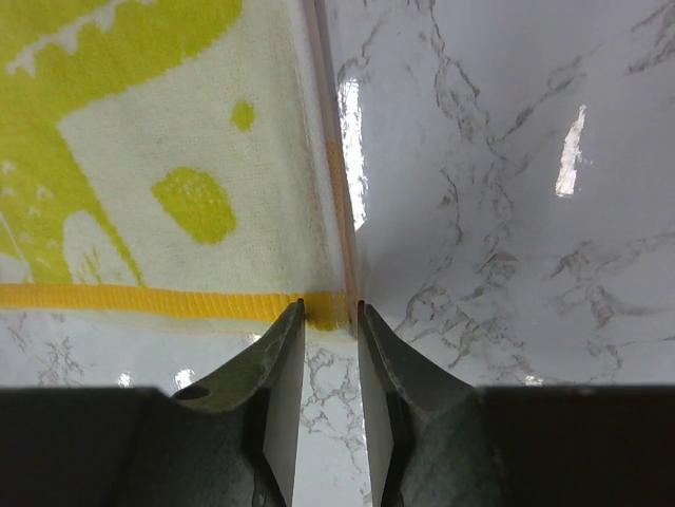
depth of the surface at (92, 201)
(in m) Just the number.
0.179

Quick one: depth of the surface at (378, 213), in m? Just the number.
0.138

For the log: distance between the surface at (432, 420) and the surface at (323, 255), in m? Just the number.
0.107

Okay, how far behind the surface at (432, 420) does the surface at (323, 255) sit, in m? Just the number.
0.104

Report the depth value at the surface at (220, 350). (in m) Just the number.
0.199

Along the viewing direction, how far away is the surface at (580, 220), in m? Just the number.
0.116

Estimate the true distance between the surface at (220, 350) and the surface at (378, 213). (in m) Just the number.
0.110

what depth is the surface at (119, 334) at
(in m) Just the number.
0.226

